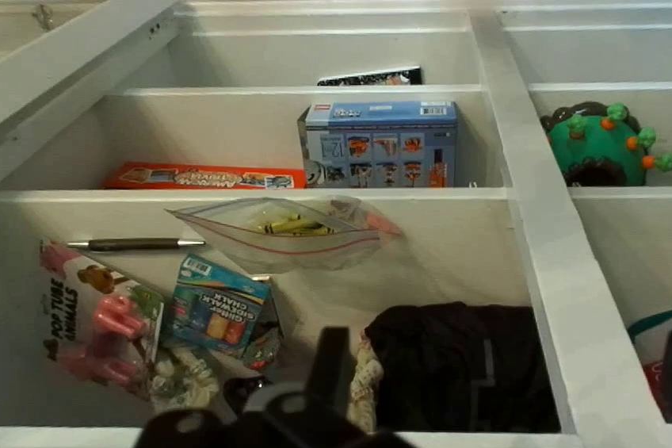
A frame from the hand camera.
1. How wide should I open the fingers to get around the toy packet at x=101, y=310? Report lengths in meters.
0.138 m
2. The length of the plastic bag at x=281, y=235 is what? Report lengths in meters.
0.193 m
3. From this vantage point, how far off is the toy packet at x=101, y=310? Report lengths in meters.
0.590 m
